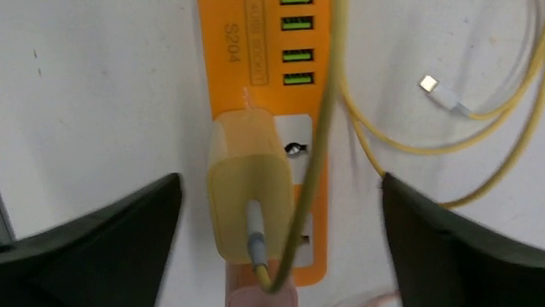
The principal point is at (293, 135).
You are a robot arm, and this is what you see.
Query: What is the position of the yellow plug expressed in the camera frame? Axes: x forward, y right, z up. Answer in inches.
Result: (4.7, -0.5, -0.4)
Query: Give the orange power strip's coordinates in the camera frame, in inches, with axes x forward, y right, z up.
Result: (5.5, -0.4, 1.9)
